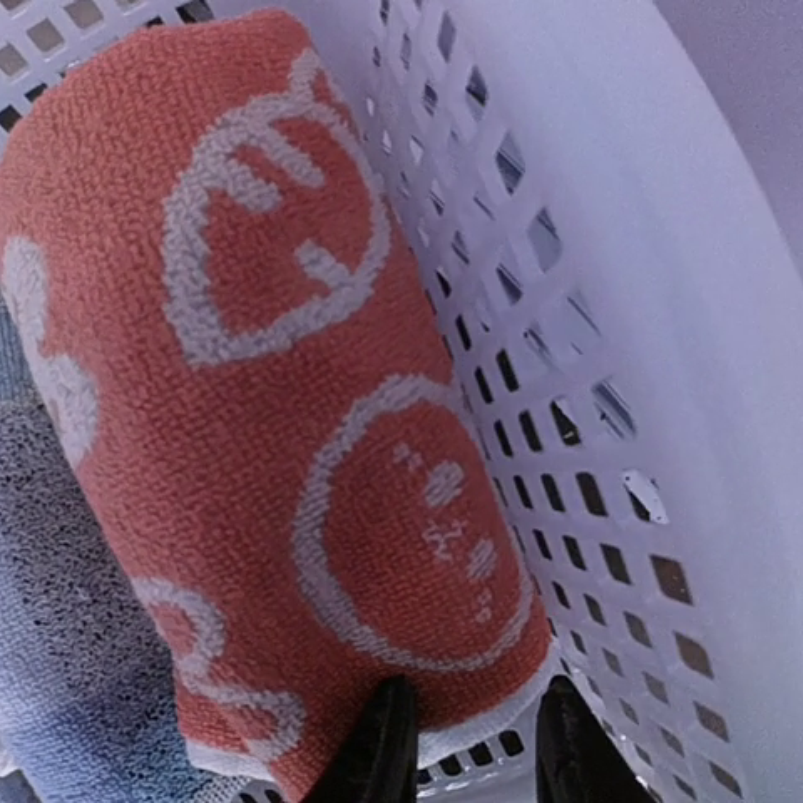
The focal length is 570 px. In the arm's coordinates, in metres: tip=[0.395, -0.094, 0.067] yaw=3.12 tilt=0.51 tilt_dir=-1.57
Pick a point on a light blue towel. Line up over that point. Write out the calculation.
Light blue towel: at (66, 664)
Where the gripper would land: (476, 702)
Error right in the image ~ -0.082 m
Error up in the image ~ 0.001 m
Image right, in the arm's axes = (cos(yaw), sin(yaw)) = (cos(3.12), sin(3.12)) = (-1.000, 0.022)
Image up, in the arm's axes = (-sin(yaw), cos(yaw)) = (-0.022, -1.000)
Move = error right * image right + error up * image up = -0.082 * (-1.000, 0.022) + 0.001 * (-0.022, -1.000) = (0.082, -0.003) m
New position = tip + move = (0.395, -0.094) + (0.082, -0.003) = (0.477, -0.097) m
Length of the move = sqrt(0.082**2 + (-0.003)**2) = 0.082 m
Already lined up (within 0.02 m)? 0.082 >= 0.02, so no
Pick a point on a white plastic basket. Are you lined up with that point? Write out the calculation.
White plastic basket: at (628, 322)
Where the gripper would land: (476, 702)
Error right in the image ~ 0.017 m
Error up in the image ~ 0.057 m
Image right, in the arm's axes = (cos(yaw), sin(yaw)) = (cos(3.12), sin(3.12)) = (-1.000, 0.022)
Image up, in the arm's axes = (-sin(yaw), cos(yaw)) = (-0.022, -1.000)
Move = error right * image right + error up * image up = 0.017 * (-1.000, 0.022) + 0.057 * (-0.022, -1.000) = (-0.018, -0.057) m
New position = tip + move = (0.395, -0.094) + (-0.018, -0.057) = (0.377, -0.151) m
Length of the move = sqrt((-0.018)**2 + (-0.057)**2) = 0.060 m
Lined up (within 0.02 m)? 0.060 >= 0.02, so no
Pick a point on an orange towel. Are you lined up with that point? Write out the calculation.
Orange towel: at (241, 368)
Where the gripper would land: (476, 702)
Error right in the image ~ -0.029 m
Error up in the image ~ 0.057 m
Image right, in the arm's axes = (cos(yaw), sin(yaw)) = (cos(3.12), sin(3.12)) = (-1.000, 0.022)
Image up, in the arm's axes = (-sin(yaw), cos(yaw)) = (-0.022, -1.000)
Move = error right * image right + error up * image up = -0.029 * (-1.000, 0.022) + 0.057 * (-0.022, -1.000) = (0.028, -0.058) m
New position = tip + move = (0.395, -0.094) + (0.028, -0.058) = (0.423, -0.152) m
Length of the move = sqrt(0.028**2 + (-0.058)**2) = 0.064 m
Lined up (within 0.02 m)? 0.064 >= 0.02, so no
